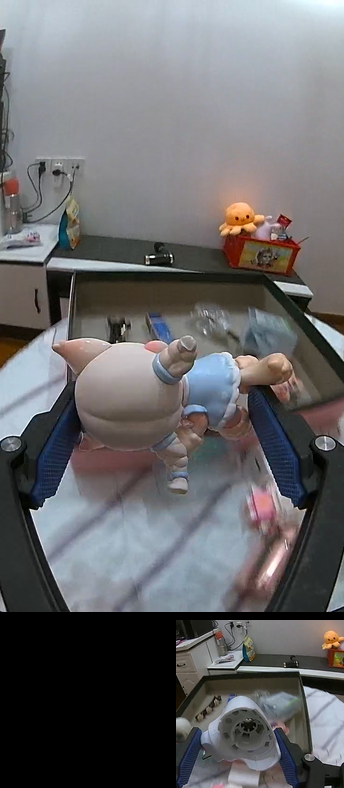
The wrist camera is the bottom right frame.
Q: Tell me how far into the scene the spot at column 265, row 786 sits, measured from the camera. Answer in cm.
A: Around 20.9cm
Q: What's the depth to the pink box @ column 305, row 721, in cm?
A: Around 25.1cm
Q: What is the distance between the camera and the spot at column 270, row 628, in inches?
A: Around 48.1in
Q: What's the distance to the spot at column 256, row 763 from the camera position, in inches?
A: Around 4.1in
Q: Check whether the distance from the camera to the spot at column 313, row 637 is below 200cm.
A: Yep
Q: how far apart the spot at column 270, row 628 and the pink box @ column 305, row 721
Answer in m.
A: Around 1.219m
